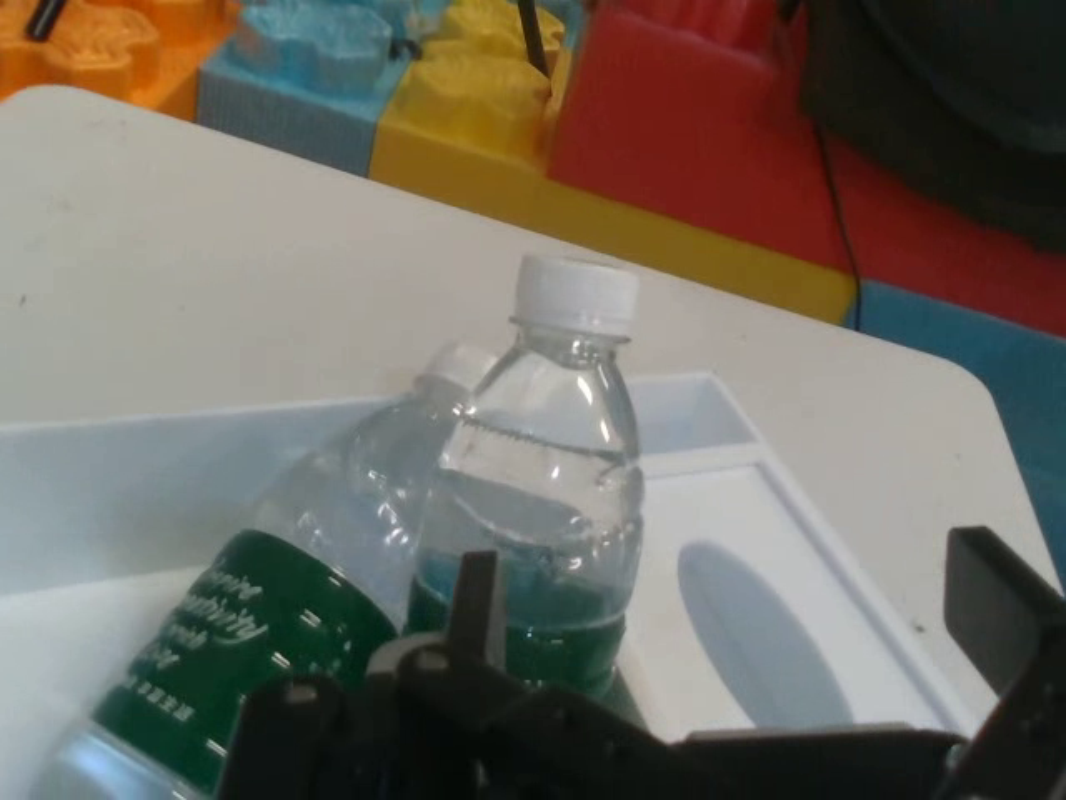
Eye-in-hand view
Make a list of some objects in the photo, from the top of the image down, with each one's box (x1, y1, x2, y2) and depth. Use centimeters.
yellow plastic toy block: [370, 0, 854, 323], 85.8 cm
yellow plastic toy block: [0, 0, 235, 120], 76.2 cm
red plastic toy block: [548, 0, 1066, 335], 81.8 cm
blue plastic toy block: [197, 0, 411, 177], 84.2 cm
clear plastic water bottle: [408, 257, 643, 697], 25.7 cm
blue plastic toy block: [861, 282, 1066, 580], 93.9 cm
clear plastic water bottle: [253, 343, 496, 627], 29.0 cm
white plastic tray: [0, 373, 974, 797], 34.2 cm

